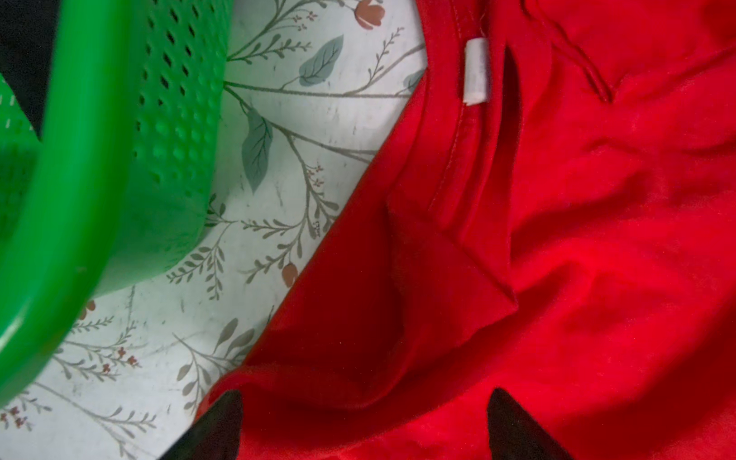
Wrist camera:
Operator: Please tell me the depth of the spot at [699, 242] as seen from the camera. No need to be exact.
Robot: 13 cm
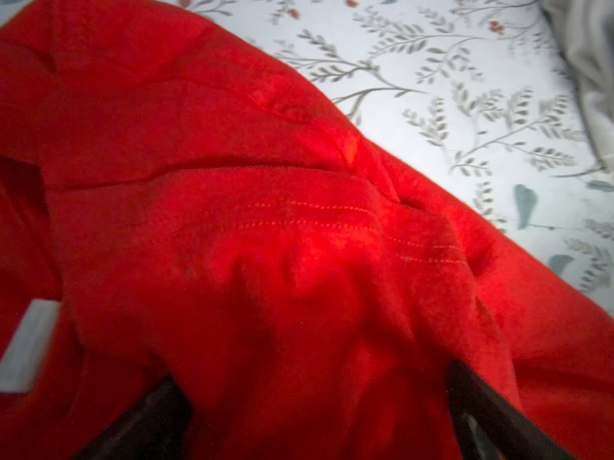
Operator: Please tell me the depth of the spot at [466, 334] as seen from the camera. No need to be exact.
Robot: 9 cm
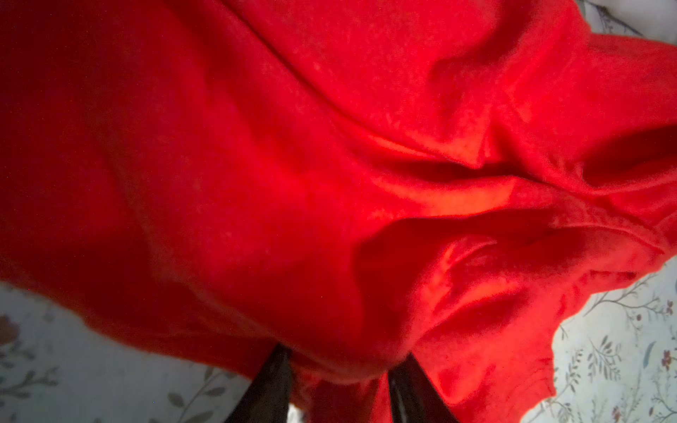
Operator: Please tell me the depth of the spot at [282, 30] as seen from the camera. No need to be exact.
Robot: 7 cm
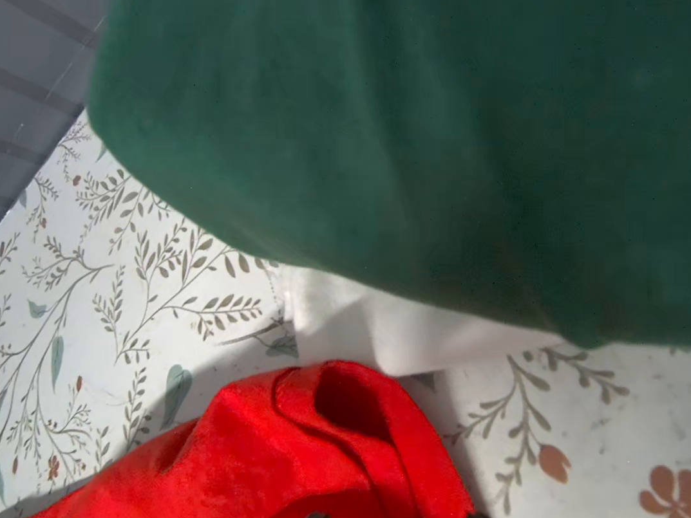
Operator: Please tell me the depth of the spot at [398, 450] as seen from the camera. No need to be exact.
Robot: 14 cm
